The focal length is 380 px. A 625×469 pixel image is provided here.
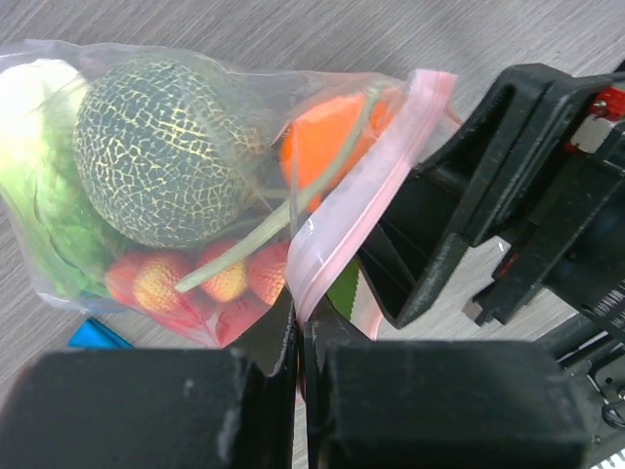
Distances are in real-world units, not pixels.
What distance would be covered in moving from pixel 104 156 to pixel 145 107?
3.4 cm

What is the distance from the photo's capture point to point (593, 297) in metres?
0.13

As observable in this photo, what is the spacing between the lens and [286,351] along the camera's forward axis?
0.08m

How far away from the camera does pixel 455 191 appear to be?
12.4 cm

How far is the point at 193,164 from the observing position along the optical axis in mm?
205

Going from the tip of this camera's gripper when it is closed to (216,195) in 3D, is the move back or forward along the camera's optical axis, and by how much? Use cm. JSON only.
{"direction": "forward", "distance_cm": 6.2}

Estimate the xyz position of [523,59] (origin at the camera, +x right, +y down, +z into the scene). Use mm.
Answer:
(171, -144, 307)

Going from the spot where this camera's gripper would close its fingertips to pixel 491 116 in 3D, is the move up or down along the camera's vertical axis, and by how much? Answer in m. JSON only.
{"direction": "up", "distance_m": 0.051}

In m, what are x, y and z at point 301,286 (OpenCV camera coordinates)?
(-0.004, 0.015, 0.117)

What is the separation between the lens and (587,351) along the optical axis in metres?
0.36

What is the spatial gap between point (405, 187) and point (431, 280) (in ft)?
0.12

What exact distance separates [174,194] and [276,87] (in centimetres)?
14.9

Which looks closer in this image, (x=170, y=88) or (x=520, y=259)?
(x=520, y=259)

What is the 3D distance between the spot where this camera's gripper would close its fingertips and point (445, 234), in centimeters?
5.6

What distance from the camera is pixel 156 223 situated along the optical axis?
207 millimetres

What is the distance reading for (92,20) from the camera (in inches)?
12.15

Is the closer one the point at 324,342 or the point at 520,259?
the point at 324,342

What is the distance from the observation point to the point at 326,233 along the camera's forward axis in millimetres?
121

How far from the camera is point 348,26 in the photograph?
0.30 meters

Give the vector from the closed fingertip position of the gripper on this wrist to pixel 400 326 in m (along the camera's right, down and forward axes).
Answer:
(0.039, 0.018, 0.005)

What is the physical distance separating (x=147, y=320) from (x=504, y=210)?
33.9cm

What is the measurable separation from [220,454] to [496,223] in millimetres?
109

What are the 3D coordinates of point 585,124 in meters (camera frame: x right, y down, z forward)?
(0.076, -0.031, 0.106)

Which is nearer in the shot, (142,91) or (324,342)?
(324,342)

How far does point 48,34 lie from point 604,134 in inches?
15.29

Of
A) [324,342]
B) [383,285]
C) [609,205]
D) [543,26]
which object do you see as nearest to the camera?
[324,342]

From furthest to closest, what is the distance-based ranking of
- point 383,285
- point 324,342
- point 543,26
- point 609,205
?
point 543,26 → point 383,285 → point 609,205 → point 324,342
